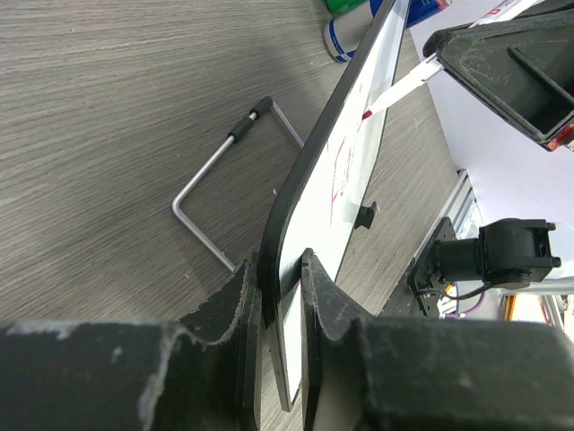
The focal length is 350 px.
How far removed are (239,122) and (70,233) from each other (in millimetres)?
160

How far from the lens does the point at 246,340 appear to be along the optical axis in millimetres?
72

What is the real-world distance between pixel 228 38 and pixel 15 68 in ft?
0.562

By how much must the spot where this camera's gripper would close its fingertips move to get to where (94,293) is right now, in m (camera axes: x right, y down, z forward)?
(-0.106, 0.024, 0.048)

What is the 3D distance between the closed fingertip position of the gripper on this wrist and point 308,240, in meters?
0.015

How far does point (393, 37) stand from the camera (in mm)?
245

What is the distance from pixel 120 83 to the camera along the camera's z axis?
0.753 feet

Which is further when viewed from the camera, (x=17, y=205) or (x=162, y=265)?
(x=162, y=265)

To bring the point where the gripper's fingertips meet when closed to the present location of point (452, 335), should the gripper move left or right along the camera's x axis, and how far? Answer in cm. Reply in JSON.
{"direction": "right", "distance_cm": 1.9}

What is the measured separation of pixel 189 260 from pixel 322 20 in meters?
0.348

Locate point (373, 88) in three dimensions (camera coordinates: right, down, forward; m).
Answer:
(0.053, -0.080, 0.216)

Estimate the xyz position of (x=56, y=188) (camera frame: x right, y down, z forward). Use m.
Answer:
(-0.128, -0.016, 0.193)

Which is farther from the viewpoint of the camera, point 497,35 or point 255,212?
point 255,212

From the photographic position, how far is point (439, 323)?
34 mm

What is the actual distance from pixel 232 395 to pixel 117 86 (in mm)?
228

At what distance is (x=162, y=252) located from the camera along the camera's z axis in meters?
0.231

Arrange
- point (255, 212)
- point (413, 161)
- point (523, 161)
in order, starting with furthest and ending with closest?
point (523, 161) → point (413, 161) → point (255, 212)

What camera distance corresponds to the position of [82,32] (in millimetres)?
217

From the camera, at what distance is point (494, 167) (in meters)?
0.714

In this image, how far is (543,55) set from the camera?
184mm

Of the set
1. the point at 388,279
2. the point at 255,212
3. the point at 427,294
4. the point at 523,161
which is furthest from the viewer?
the point at 523,161

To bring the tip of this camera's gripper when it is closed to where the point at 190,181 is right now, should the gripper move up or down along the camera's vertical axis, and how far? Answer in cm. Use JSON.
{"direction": "up", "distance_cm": 4.4}

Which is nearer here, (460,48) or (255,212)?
(460,48)

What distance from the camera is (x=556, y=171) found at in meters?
0.656

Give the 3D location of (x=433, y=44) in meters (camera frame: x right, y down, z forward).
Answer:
(0.081, -0.097, 0.195)

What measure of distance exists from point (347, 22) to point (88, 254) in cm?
36.6

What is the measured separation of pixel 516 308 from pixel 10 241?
925mm
